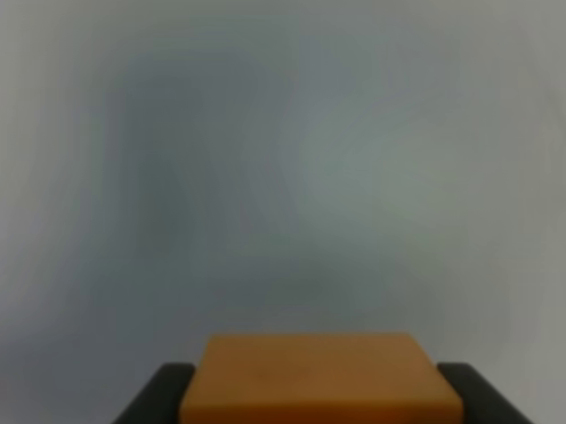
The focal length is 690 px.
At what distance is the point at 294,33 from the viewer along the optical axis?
0.639 ft

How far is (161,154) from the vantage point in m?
0.189

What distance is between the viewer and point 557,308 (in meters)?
0.210

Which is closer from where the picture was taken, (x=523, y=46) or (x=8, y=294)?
(x=8, y=294)

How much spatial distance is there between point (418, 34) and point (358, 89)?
0.024m

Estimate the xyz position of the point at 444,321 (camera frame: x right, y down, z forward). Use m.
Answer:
(0.048, 0.033, 0.204)

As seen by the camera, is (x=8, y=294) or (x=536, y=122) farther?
(x=536, y=122)

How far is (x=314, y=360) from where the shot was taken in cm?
12.4

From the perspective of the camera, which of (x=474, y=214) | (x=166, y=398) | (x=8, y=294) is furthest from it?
(x=474, y=214)

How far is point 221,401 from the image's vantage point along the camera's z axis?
102 millimetres

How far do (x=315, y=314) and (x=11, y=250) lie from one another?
8.3cm

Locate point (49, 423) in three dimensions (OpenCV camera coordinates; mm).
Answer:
(-61, 55, 184)

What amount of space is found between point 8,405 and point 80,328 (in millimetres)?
26

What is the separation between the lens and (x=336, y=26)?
19.7cm

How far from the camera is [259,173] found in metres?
0.194

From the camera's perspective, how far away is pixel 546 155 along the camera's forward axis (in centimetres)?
20.9

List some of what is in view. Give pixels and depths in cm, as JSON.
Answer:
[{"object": "cube", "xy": [322, 404], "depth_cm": 10.2}]

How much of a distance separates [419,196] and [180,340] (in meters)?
0.080
